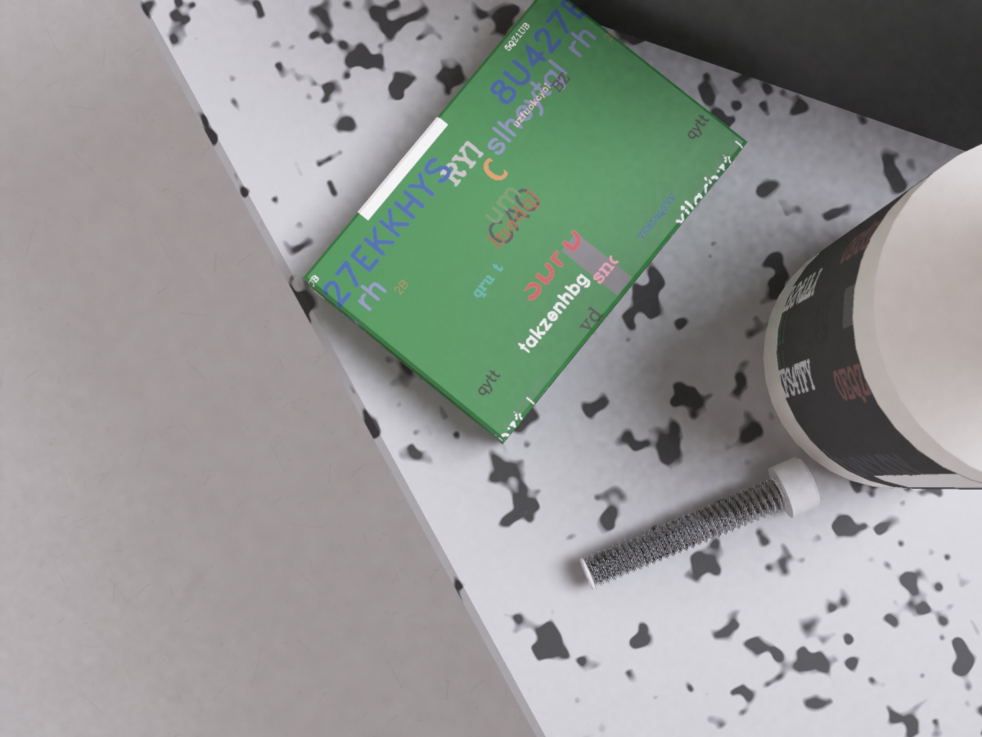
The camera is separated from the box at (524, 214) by 29.3 centimetres.
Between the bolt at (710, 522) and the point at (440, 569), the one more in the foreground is the bolt at (710, 522).
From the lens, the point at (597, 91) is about 29.5 centimetres away.
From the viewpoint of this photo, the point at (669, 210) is 29.3 centimetres away.
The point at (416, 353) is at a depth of 29.0 centimetres.
